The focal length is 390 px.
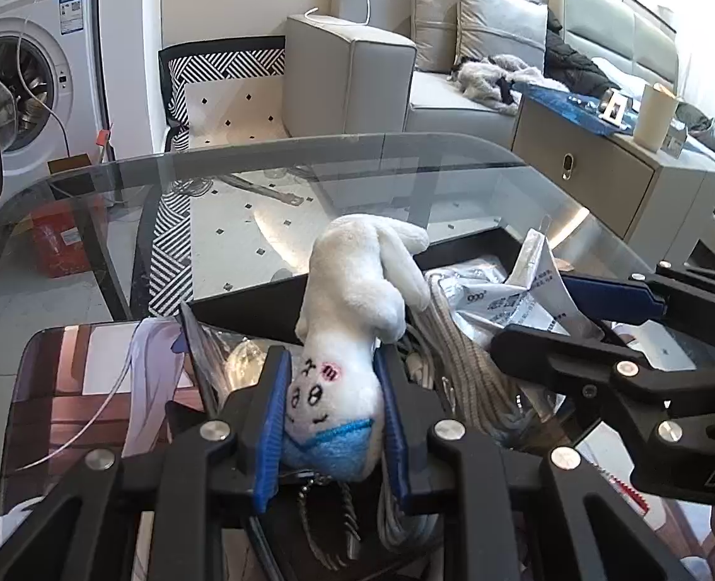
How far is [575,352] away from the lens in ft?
0.36

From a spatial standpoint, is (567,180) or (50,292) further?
(567,180)

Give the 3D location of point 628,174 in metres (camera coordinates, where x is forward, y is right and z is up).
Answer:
(0.618, 0.556, 0.218)

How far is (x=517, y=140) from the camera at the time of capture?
2.901 ft

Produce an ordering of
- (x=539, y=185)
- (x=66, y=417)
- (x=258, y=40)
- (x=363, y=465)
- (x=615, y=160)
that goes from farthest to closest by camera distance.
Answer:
(x=258, y=40) > (x=615, y=160) > (x=539, y=185) > (x=66, y=417) > (x=363, y=465)

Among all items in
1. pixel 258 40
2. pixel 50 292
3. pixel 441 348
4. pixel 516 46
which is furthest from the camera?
pixel 258 40

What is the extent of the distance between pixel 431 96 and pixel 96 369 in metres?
1.13

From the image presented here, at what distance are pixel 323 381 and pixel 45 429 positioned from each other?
17.7cm

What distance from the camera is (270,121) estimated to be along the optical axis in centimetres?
157.7

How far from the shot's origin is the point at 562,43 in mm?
1380

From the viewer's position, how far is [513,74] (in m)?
1.12

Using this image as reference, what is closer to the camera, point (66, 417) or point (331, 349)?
point (331, 349)

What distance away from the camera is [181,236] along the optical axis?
30.5 cm

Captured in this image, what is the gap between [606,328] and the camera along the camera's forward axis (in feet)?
0.51

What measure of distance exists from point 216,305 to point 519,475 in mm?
124

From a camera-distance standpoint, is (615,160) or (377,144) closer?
(377,144)

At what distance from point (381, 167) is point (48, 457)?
48.1cm

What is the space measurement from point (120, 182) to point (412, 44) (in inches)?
31.93

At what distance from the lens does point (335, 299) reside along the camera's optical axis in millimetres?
117

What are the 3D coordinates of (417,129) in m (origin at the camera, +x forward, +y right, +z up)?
(1.008, 0.174, 0.447)

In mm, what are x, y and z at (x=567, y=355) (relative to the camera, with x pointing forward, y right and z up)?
(111, 68, -22)

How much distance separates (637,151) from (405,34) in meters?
1.15

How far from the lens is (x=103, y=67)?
75.5 cm
